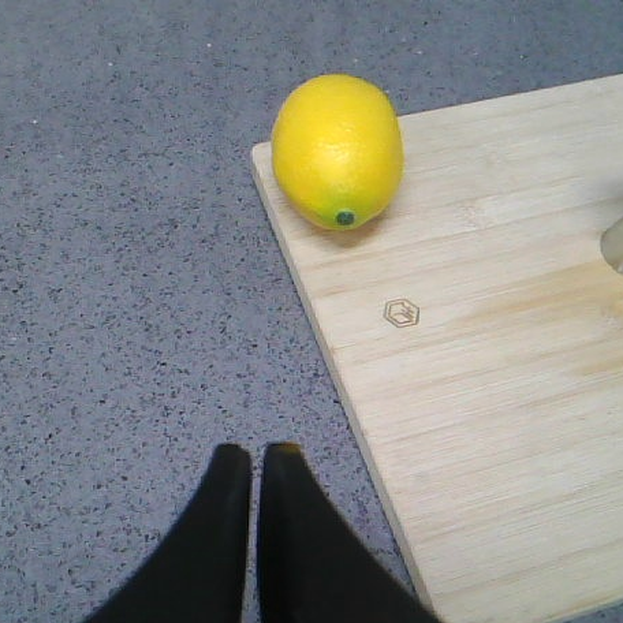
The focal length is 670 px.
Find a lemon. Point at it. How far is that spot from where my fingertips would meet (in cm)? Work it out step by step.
Where the fingertips would meet: pixel (255, 492), depth ≈ 11.6 cm
Lemon: pixel (336, 140), depth ≈ 30.9 cm
Ahead = object depth - fingertip depth = 30.9 - 11.6 = 19.3 cm
Right of the fingertips ≈ 3.7 cm
Down from the fingertips ≈ -10.7 cm
Straight-line distance = √(ahead² + right² + down²) = √(19.3² + 3.7² + (-10.7)²) = 22.4 cm
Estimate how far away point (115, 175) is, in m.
0.408
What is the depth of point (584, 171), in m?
0.382
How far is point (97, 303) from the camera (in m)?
0.349
